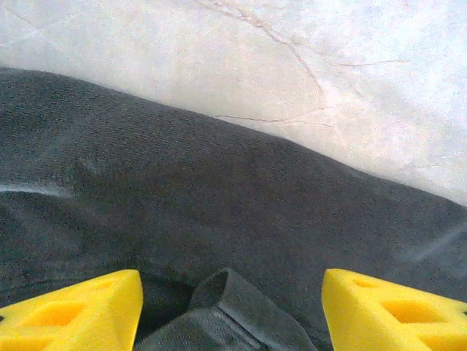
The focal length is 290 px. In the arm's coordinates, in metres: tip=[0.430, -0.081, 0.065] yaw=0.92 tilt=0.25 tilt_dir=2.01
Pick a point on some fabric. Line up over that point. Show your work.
Fabric: at (76, 160)
Going straight down, the gripper lands at: (221, 235)
Error right in the image: about -0.054 m
Error up in the image: about 0.038 m
Image right, in the arm's axes = (cos(yaw), sin(yaw)) = (cos(0.92), sin(0.92)) = (0.606, 0.796)
Image up, in the arm's axes = (-sin(yaw), cos(yaw)) = (-0.796, 0.606)
Move = error right * image right + error up * image up = -0.054 * (0.606, 0.796) + 0.038 * (-0.796, 0.606) = (-0.063, -0.020) m
Target = tip + move = (0.430, -0.081) + (-0.063, -0.020) = (0.367, -0.101) m
Length of the move = sqrt((-0.063)^2 + (-0.020)^2) = 0.066 m
Lined up before the move (within 0.02 m)? 0.066 >= 0.02, so no
